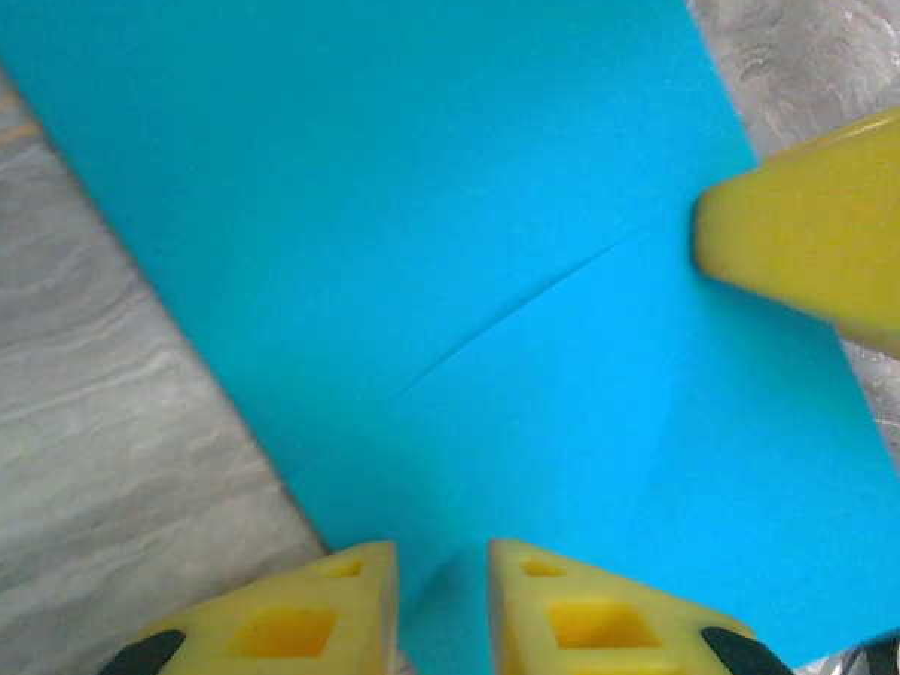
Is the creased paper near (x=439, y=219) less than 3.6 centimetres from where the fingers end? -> nope
